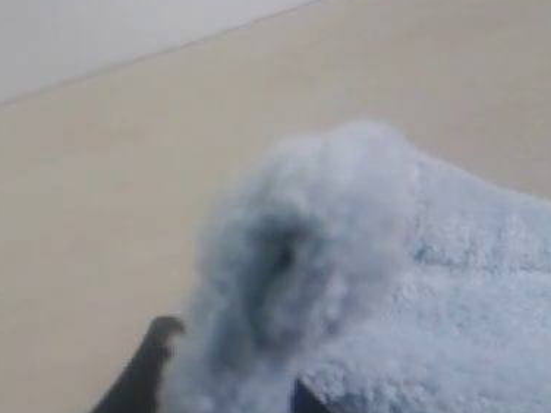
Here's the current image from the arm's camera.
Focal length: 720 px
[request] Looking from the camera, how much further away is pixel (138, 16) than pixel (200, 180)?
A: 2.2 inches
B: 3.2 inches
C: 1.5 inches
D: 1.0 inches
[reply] B: 3.2 inches
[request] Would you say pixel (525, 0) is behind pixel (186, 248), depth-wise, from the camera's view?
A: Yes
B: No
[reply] A: Yes
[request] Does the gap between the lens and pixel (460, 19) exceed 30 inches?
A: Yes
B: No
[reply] B: No
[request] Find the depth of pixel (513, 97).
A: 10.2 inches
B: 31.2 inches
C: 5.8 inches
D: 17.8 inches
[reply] D: 17.8 inches
